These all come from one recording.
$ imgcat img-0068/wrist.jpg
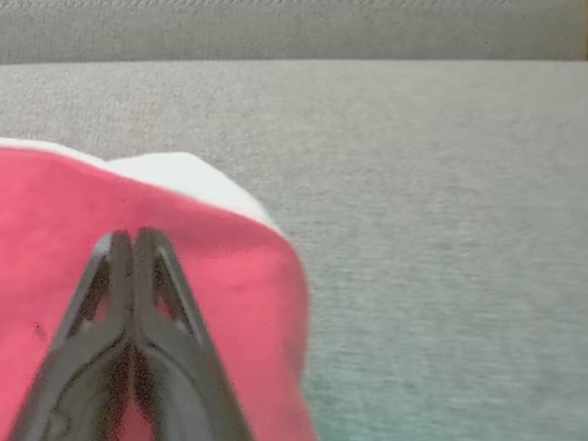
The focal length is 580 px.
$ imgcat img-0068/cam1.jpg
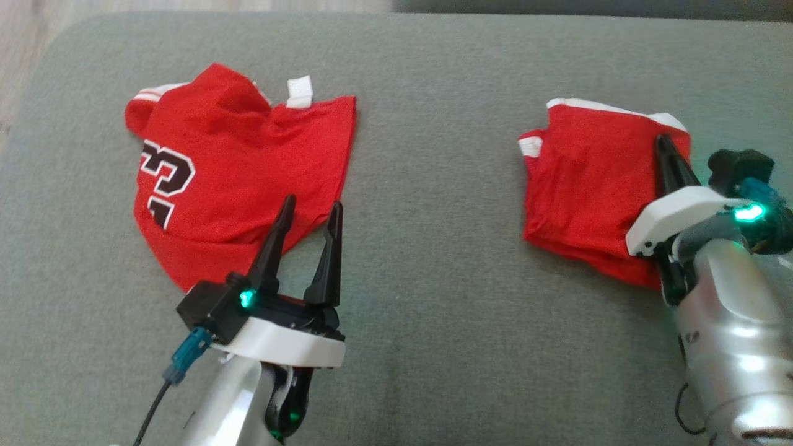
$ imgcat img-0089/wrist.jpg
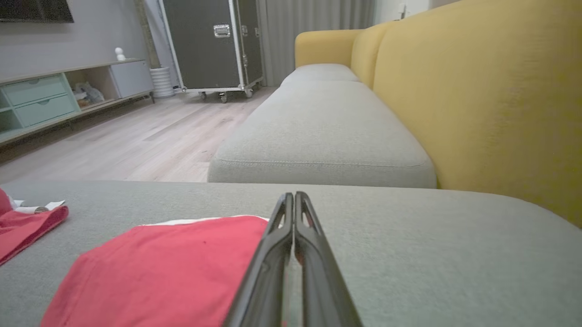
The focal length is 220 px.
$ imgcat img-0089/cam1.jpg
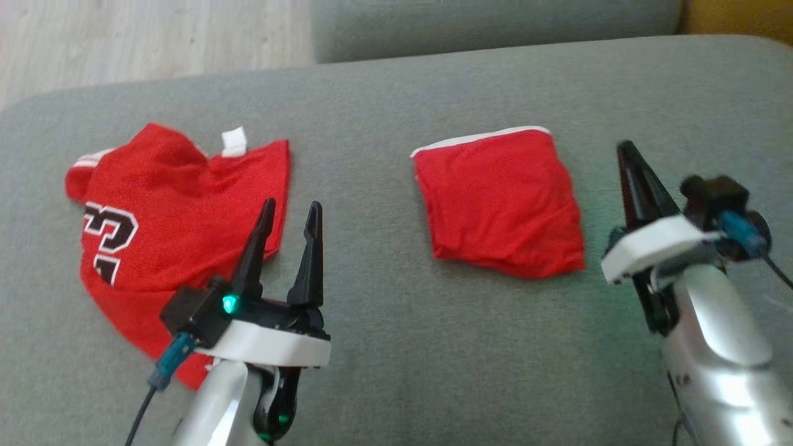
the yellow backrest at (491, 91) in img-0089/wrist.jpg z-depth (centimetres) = 39
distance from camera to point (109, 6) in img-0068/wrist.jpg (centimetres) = 39
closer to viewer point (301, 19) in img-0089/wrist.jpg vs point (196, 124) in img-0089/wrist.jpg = point (196, 124) in img-0089/wrist.jpg
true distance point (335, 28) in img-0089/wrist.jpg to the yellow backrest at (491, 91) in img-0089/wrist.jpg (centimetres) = 315
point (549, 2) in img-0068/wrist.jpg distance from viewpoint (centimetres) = 46
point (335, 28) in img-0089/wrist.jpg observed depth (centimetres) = 291
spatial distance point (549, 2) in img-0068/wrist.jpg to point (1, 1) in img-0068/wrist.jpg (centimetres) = 38
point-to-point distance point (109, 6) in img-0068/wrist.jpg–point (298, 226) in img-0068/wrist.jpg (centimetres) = 29
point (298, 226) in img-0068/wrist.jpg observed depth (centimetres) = 18
